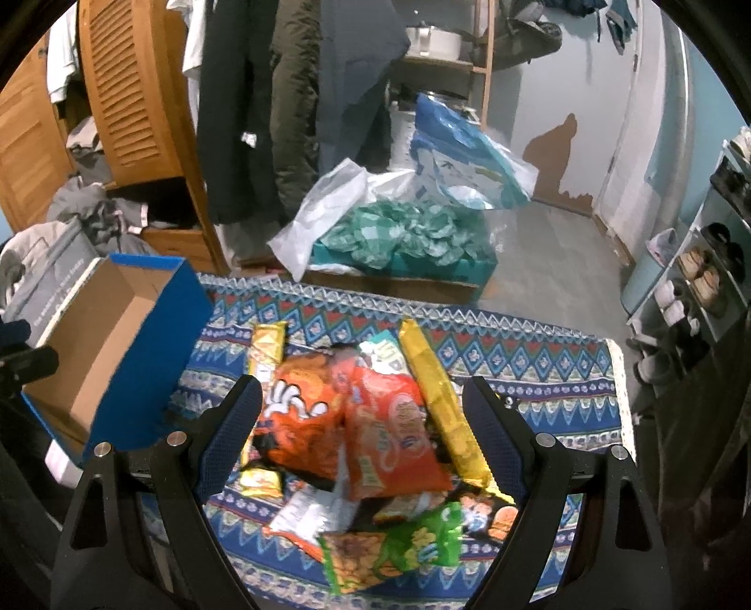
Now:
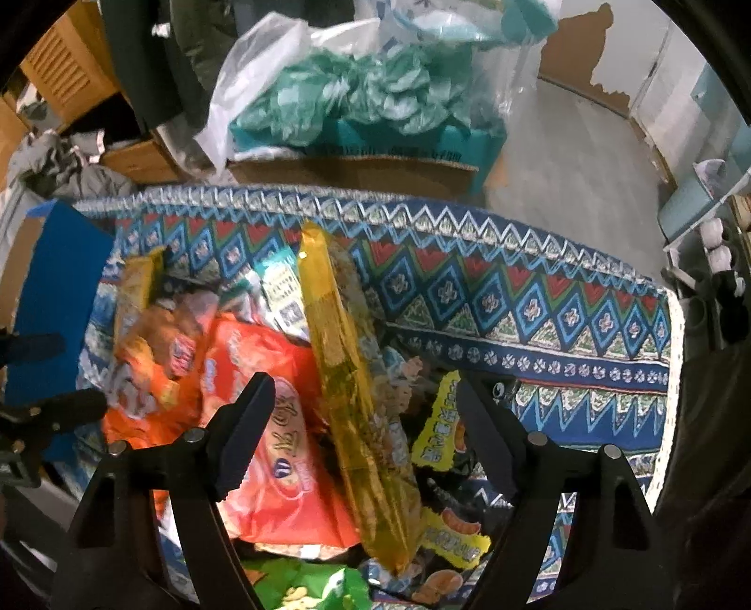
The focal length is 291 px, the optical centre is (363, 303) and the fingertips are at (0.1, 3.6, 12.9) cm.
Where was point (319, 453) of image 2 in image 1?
[428, 433]
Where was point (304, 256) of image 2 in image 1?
[404, 333]
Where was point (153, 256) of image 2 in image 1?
[282, 326]
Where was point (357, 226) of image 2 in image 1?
[423, 320]
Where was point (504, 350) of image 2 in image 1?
[508, 384]
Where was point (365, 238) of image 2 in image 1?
[428, 327]
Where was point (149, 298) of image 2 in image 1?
[282, 353]
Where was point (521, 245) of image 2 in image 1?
[511, 327]
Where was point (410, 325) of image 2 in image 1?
[456, 373]
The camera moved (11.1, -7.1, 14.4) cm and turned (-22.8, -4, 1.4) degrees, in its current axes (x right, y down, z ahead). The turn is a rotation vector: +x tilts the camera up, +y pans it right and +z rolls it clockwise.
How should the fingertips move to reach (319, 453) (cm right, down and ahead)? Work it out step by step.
Same point in image 1: (428, 433)
Lens distortion: large, but it has little effect on this depth
Without the rotation = (428, 433) rotated by (22.8, 4, -1.4) degrees = (445, 309)
Disparity in y = 309 - 453 = -144 px
Pixels from centre = 309 - 303 = 6 px
Depth = (focal length * move down - pixels from centre * move ahead) / disparity = (291 * (-7.1) - 6 * 14.4) / (-144) = (-2066.1 - 86.4) / (-144) = -2152.5 / (-144) = 14.9 cm
Right of the camera ≈ -2.5 cm
Down from the camera ≈ 8.5 cm
From the fingertips = (right, down, depth) - fingertips = (-2.5, 8.5, 14.9) - (0.1, 3.6, 12.9) = (-2.6, 4.9, 2.0) cm
If I closed now, would that point be between the fingertips? no
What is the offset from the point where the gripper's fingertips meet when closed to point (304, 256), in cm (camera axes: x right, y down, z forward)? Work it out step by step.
Same point in image 1: (404, 333)
Lens distortion: small
Without the rotation = (404, 333) rotated by (22.8, 4, -1.4) degrees = (427, 213)
Disparity in x = 427 - 304 = 123 px
Pixels from centre = 427 - 363 = 64 px
Depth = (focal length * move right - pixels from centre * move ahead) / disparity = (291 * 11.1 - 64 * 14.4) / 123 = (3230.1 - 921.6) / 123 = 2308.5 / 123 = 18.8 cm
Right of the camera = (x - centre x) * depth / focal length = (304 - 363) * 18.8 / 291 = -3.8 cm
Down from the camera = (y - centre y) * depth / focal length = (256 - 303) * 18.8 / 291 = -3.0 cm
From the fingertips = (right, down, depth) - fingertips = (-3.8, -3.0, 18.8) - (0.1, 3.6, 12.9) = (-3.9, -6.6, 5.9) cm
If I closed now, would that point be between the fingertips? no
